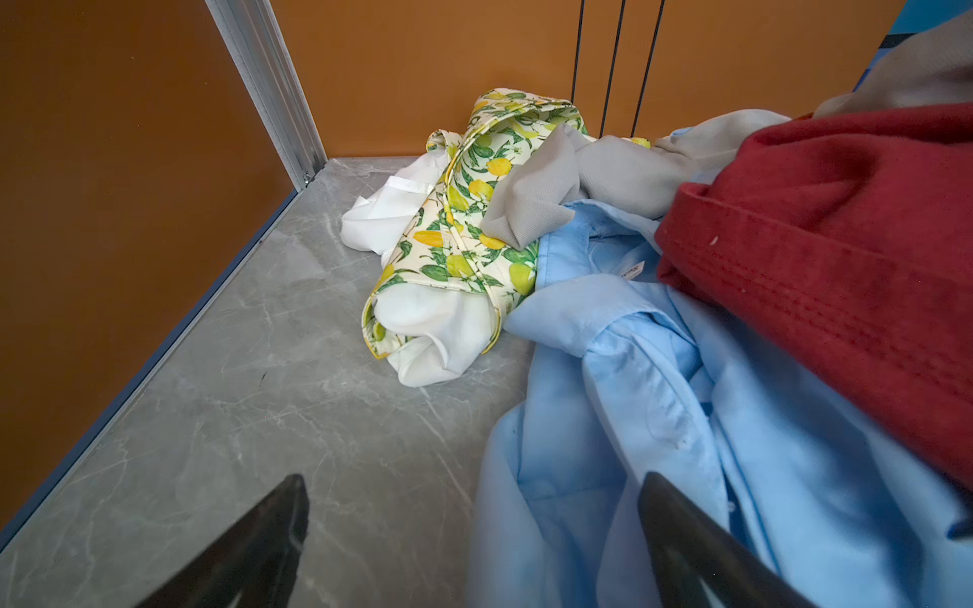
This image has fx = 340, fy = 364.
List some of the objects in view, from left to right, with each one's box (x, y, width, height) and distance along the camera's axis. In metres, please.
lemon print cloth: [362, 88, 224, 270], 0.235 m
light blue shirt: [466, 201, 507, 407], 0.128 m
gray cloth garment: [480, 110, 310, 140], 0.220 m

